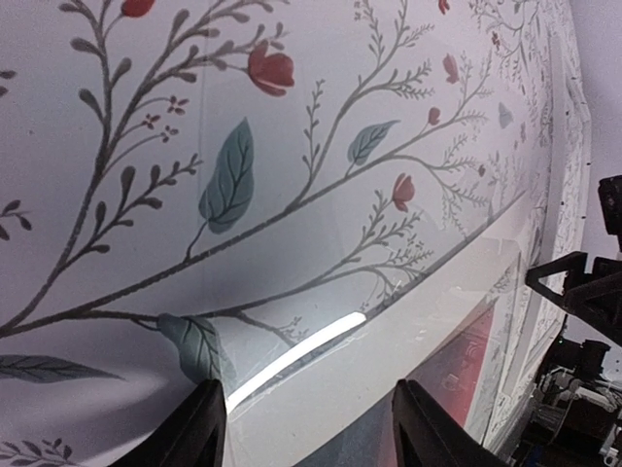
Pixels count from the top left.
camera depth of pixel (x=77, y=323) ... 6.8 centimeters
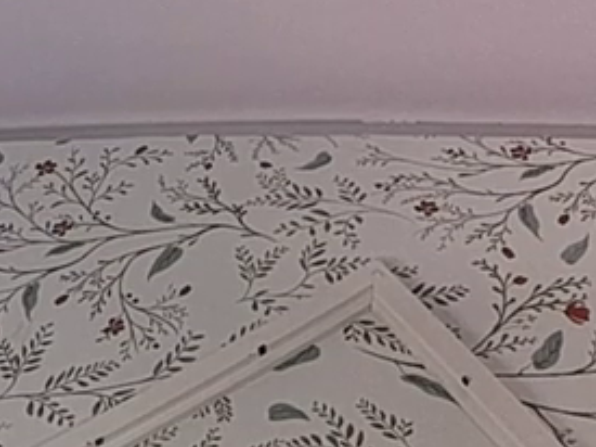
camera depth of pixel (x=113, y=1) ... 53.0 centimeters
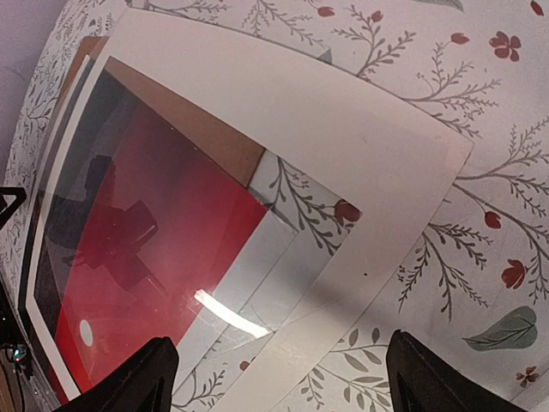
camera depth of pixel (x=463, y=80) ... 10.1 centimeters
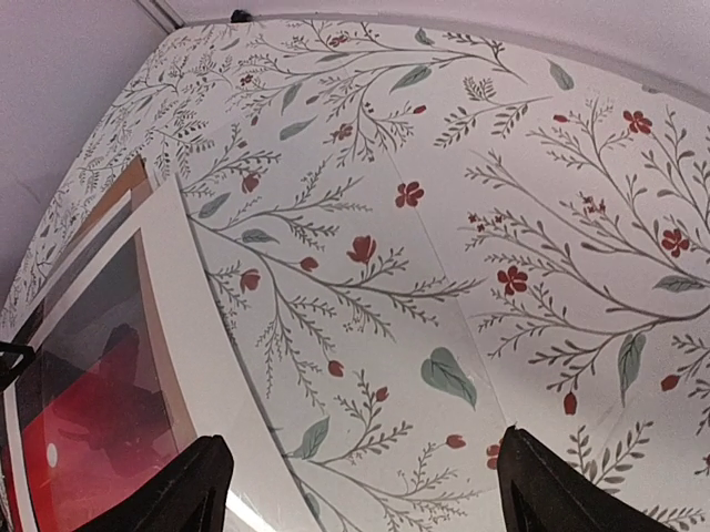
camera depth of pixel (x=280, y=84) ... 28.8 centimeters
